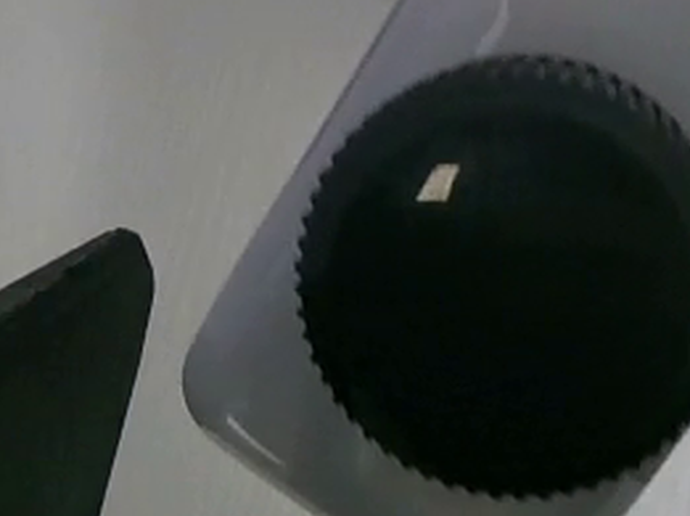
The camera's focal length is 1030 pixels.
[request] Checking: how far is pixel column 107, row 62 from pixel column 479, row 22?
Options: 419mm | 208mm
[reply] 208mm
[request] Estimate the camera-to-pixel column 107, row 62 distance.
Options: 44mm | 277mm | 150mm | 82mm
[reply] 277mm
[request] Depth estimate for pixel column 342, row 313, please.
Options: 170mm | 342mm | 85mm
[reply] 85mm
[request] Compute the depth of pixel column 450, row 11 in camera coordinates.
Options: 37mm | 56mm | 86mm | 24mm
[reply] 86mm
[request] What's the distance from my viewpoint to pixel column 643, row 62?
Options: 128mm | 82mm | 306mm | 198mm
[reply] 82mm
